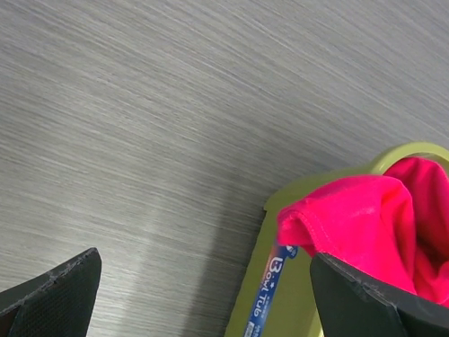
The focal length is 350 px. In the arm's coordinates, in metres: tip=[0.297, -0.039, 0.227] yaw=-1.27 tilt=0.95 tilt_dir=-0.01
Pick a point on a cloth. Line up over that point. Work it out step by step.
Cloth: pixel (396, 224)
Spot straight below the gripper: (123, 233)
Gap right in the image ≈ 0.157 m
Gap up in the image ≈ 0.011 m
Image right, in the arm's axes = (cos(yaw), sin(yaw)) = (cos(-1.27), sin(-1.27)) = (0.296, -0.955)
Image up, in the arm's axes = (-sin(yaw), cos(yaw)) = (0.955, 0.296)
Move = gap right * image right + gap up * image up = 0.157 * (0.296, -0.955) + 0.011 * (0.955, 0.296) = (0.057, -0.147) m
Target = tip + move = (0.297, -0.039) + (0.057, -0.147) = (0.354, -0.186) m
Length of the move = sqrt(0.057^2 + (-0.147)^2) = 0.158 m
Lined up before moving (within 0.02 m)? 0.158 >= 0.02, so no
